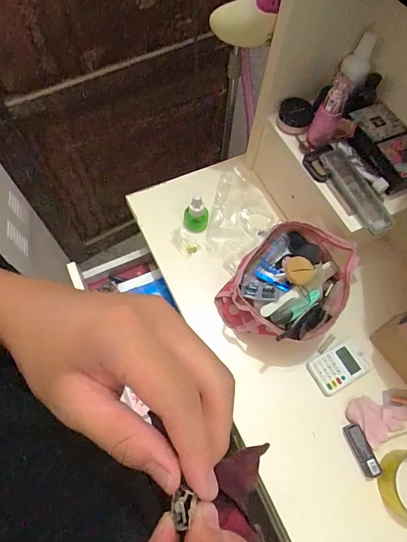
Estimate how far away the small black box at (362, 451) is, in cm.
48.4
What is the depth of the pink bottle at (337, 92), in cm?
49.0
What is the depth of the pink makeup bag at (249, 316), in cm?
53.5
